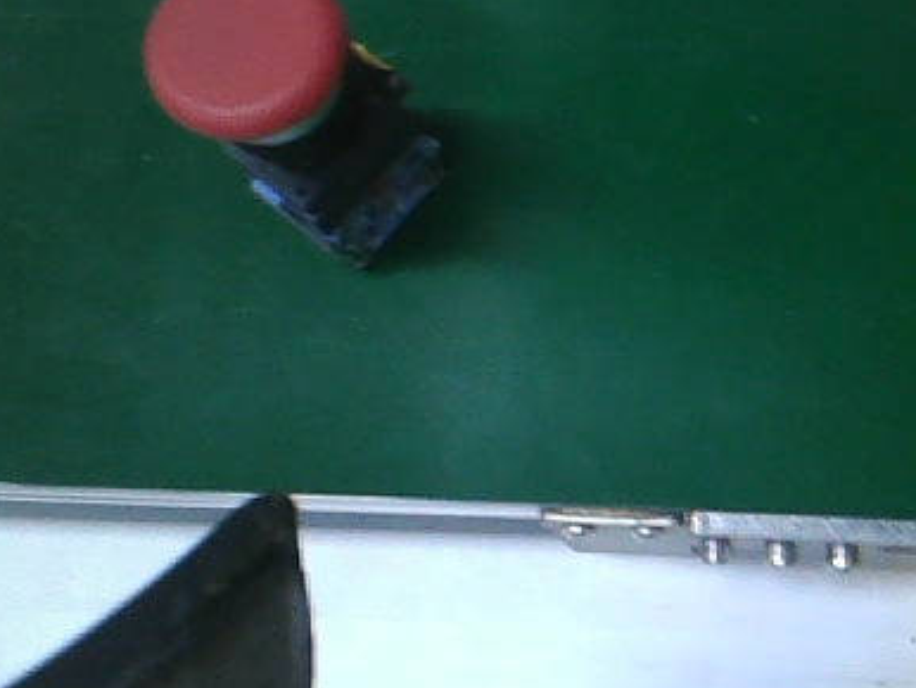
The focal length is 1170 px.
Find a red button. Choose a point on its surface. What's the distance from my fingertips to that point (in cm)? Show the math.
Where the fingertips would meet: at (656, 573), depth ≈ 11.7 cm
Red button: at (245, 43), depth ≈ 21.4 cm
Forward = object depth - fingertip depth = 21.4 - 11.7 = 9.7 cm
Right of the fingertips ≈ -7.2 cm
Down from the fingertips ≈ -7.0 cm
Total distance = √(forward² + right² + down²) = √(9.7² + (-7.2)² + (-7.0)²) = 14.0 cm
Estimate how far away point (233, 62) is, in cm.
21.3
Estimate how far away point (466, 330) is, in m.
0.276
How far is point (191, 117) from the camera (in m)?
0.212
